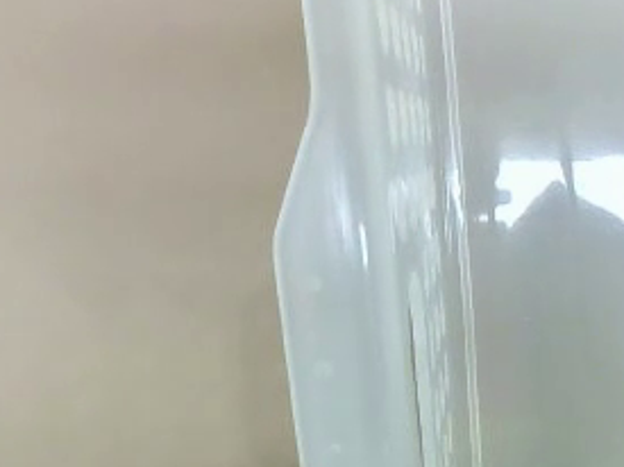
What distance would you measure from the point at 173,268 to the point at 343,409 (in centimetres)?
10.7

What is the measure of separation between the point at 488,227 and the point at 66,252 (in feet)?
0.326

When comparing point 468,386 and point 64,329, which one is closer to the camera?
point 468,386

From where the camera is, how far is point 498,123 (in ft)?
0.523

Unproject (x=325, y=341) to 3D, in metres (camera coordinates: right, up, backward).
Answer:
(0.001, -0.011, -0.087)

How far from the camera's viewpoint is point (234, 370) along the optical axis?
18.9 cm

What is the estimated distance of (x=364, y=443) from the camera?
87 millimetres

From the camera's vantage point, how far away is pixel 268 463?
0.624 feet

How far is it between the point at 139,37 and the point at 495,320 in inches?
3.96

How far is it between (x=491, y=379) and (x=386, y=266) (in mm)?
93

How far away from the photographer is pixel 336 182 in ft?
0.275

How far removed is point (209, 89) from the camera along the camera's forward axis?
180 mm

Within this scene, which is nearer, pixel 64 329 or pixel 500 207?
pixel 500 207

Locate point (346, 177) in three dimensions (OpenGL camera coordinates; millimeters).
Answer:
(3, 6, -84)

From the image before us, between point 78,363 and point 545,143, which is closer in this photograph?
point 545,143

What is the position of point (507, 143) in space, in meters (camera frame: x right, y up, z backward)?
(0.038, 0.018, -0.160)

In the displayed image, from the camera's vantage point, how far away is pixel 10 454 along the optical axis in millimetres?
207

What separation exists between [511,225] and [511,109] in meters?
0.023

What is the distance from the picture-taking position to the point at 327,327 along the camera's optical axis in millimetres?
86

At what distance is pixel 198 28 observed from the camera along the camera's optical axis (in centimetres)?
17.8
